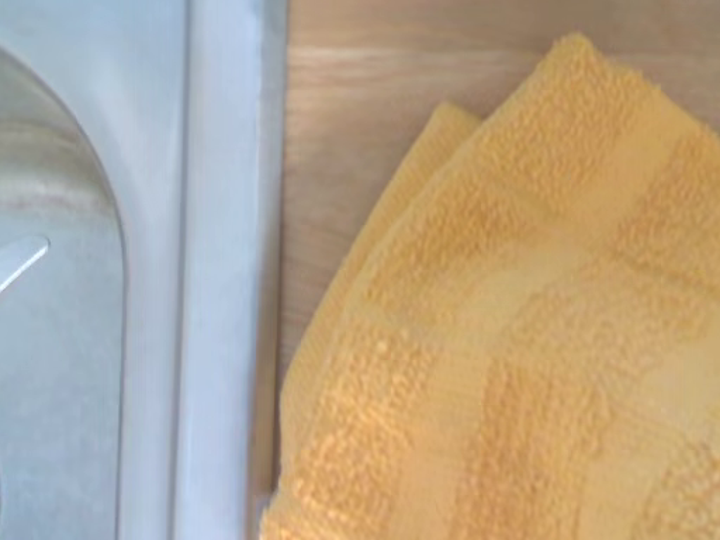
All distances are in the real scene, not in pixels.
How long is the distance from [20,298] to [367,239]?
10.44 inches

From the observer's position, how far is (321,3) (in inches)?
9.74

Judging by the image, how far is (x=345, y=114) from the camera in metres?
0.249

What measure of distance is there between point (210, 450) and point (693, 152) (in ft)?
0.539

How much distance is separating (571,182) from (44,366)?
31.2cm

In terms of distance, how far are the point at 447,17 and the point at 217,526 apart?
0.162 meters

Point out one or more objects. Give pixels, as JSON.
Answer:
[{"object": "yellow cloth", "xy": [573, 374]}]

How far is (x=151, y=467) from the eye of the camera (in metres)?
0.249

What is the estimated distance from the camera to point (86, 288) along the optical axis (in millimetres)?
437

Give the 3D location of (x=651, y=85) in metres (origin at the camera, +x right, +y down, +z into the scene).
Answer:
(0.085, -0.054, 0.241)

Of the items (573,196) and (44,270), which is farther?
(44,270)

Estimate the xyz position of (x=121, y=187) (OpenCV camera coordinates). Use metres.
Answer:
(-0.069, -0.024, 0.249)

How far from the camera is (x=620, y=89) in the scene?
9.41 inches

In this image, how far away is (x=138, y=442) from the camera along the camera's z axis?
25.0 centimetres

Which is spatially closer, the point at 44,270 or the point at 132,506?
the point at 132,506

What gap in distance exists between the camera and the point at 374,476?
0.214 meters

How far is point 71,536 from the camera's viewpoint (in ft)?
1.463
